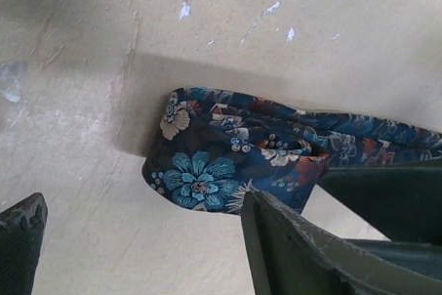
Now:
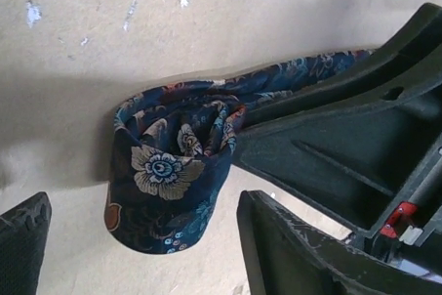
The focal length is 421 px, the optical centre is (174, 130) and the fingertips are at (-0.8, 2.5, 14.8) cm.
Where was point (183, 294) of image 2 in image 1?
[212, 289]
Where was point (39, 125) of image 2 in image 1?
[160, 91]
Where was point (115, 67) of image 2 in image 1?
[225, 70]
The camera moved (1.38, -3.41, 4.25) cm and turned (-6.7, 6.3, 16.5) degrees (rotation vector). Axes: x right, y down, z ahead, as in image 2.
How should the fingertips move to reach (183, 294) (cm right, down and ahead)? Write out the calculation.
In image 1: (212, 289)
Lens distortion: small
With the camera's turn undone = (212, 289) rotated by (6.7, -6.3, -16.5) degrees = (200, 224)
Disparity in y = 224 - 294 = -70 px
Pixels from centre = 224 - 130 = 94 px
Depth = (focal length * move down - pixels from centre * move ahead) / disparity = (421 * (-3.41) - 94 * 4.25) / (-70) = (-1435.61 - 399.5) / (-70) = -1835.11 / (-70) = 26.2 cm
Right of the camera = (x - centre x) * depth / focal length = (183 - 174) * 26.2 / 421 = 0.6 cm
Down from the camera = (y - centre y) * depth / focal length = (294 - 130) * 26.2 / 421 = 10.2 cm
Offset = (right, down, depth) - fingertips = (0.6, 10.2, 26.2) - (-0.8, 2.5, 14.8) = (1.4, 7.7, 11.4) cm
Between the fingers? no
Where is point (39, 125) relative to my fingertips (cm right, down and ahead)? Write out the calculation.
In image 1: (160, 91)
Lens distortion: small
With the camera's turn undone = (160, 91) rotated by (6.7, -6.3, -16.5) degrees = (95, 53)
Disparity in y = 53 - 125 = -72 px
Pixels from centre = 53 - 130 = -77 px
Depth = (focal length * move down - pixels from centre * move ahead) / disparity = (421 * (-3.41) - (-77) * 4.25) / (-72) = (-1435.61 - (-327.25)) / (-72) = -1108.36 / (-72) = 15.4 cm
Right of the camera = (x - centre x) * depth / focal length = (39 - 174) * 15.4 / 421 = -4.9 cm
Down from the camera = (y - centre y) * depth / focal length = (125 - 130) * 15.4 / 421 = -0.2 cm
Offset = (right, down, depth) - fingertips = (-4.9, -0.2, 15.4) - (-0.8, 2.5, 14.8) = (-4.1, -2.7, 0.6) cm
Between the fingers? no
